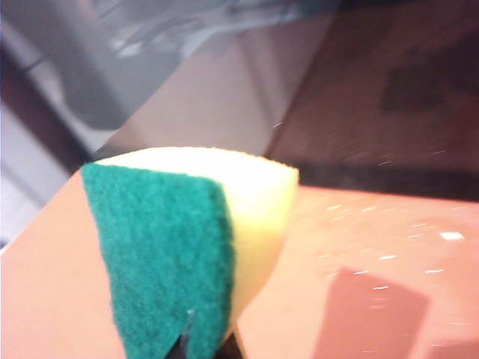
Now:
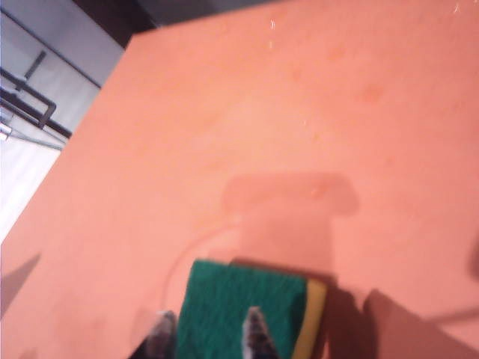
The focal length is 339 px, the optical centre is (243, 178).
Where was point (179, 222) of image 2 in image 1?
[112, 327]
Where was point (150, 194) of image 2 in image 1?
[88, 302]
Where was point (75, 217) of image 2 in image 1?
[14, 317]
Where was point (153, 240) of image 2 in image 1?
[88, 340]
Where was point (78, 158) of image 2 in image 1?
[19, 264]
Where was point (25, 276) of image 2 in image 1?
out of view
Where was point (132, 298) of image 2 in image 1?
out of view
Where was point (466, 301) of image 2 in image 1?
out of view
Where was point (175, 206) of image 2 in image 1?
[109, 314]
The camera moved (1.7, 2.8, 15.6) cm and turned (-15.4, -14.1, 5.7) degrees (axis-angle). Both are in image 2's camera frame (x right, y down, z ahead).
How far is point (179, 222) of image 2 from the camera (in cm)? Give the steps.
In image 1: (112, 327)
Lens distortion: small
With the camera's turn undone = (112, 327) rotated by (15.4, 14.1, -5.7) degrees = (217, 229)
Parallax in x = 217 - 179 = 38 px
Pixels from centre = 217 - 243 = -26 px
Depth = (focal length × move right - pixels from centre × move ahead) / parallax = (339 × 1.7 - (-26) × 15.6) / 38 = (576.3 - (-405.6)) / 38 = 981.9 / 38 = 25.8 cm
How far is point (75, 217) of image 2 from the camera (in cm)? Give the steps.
In image 1: (14, 317)
Lens distortion: small
With the camera's turn undone = (14, 317) rotated by (15.4, 14.1, -5.7) degrees = (139, 224)
Parallax in x = 139 - 75 = 64 px
Pixels from centre = 139 - 243 = -104 px
Depth = (focal length × move right - pixels from centre × move ahead) / parallax = (339 × 1.7 - (-104) × 15.6) / 64 = (576.3 - (-1622.4)) / 64 = 2198.7 / 64 = 34.4 cm
